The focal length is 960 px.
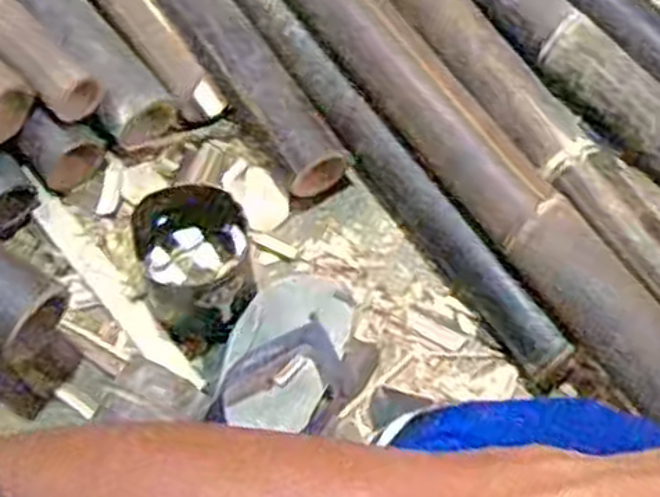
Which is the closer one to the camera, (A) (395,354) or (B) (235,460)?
(B) (235,460)

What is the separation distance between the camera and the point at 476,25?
977mm

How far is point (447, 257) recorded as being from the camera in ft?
2.96

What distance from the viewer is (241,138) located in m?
0.98

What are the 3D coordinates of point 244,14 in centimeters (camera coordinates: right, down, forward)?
(-8.7, -24.0, 98.3)

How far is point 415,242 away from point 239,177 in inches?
7.36

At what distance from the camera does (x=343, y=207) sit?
948 mm

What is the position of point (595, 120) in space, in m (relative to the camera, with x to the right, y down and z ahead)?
(0.265, -0.128, 0.947)

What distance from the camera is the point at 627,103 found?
0.94 m

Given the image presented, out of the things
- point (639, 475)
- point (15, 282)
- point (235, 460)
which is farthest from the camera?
point (15, 282)

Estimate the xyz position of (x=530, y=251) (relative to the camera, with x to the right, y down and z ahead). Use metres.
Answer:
(0.172, 0.003, 0.817)

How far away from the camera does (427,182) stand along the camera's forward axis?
90.1 centimetres

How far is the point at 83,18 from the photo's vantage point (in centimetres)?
96.6

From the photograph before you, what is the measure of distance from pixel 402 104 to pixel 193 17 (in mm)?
245

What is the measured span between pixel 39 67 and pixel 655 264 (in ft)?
1.93

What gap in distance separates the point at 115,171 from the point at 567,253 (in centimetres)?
43.9

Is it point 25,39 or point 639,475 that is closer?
point 639,475

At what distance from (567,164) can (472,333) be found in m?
0.18

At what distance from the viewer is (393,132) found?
920 millimetres

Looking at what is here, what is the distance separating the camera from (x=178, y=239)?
824 millimetres

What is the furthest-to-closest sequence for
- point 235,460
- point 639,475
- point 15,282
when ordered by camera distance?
point 15,282
point 235,460
point 639,475

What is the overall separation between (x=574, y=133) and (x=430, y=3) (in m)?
0.21
